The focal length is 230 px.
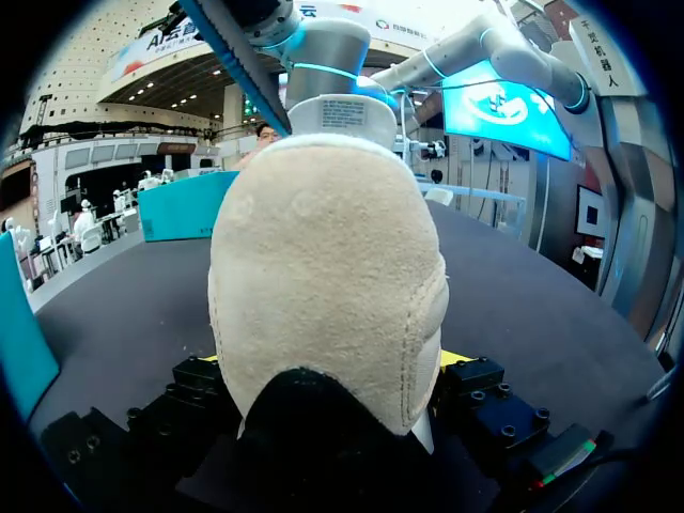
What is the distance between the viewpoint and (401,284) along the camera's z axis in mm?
51

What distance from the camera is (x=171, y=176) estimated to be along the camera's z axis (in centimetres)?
457.0

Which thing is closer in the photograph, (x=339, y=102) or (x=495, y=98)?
(x=339, y=102)

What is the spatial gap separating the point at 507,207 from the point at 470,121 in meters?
1.890

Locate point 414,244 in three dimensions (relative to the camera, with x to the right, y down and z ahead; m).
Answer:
(0.018, -0.004, 0.052)

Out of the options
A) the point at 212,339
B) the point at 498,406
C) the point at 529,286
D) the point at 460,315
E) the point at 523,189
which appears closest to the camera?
the point at 498,406

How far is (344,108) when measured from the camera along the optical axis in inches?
5.06

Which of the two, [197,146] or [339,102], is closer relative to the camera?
[339,102]

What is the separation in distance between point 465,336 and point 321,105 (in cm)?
20.2

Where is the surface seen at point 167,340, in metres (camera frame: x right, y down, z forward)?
(-0.147, 0.067, 0.143)

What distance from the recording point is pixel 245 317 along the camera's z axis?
0.163 ft

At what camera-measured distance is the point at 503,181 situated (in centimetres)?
277.6

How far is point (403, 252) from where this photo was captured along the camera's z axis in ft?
0.168

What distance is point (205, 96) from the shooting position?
4.343 meters

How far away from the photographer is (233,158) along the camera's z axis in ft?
18.986

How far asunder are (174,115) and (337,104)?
7976 millimetres

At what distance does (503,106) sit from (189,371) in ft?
5.977

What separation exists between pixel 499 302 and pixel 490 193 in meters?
2.489

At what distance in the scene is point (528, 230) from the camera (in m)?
1.375

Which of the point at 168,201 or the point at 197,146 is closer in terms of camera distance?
the point at 168,201

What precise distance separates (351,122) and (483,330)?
0.630ft

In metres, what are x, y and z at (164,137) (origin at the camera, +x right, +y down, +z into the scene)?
(-5.195, -3.687, 4.377)

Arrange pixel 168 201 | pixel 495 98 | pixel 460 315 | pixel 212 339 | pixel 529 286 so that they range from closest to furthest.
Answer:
pixel 212 339 → pixel 460 315 → pixel 529 286 → pixel 168 201 → pixel 495 98
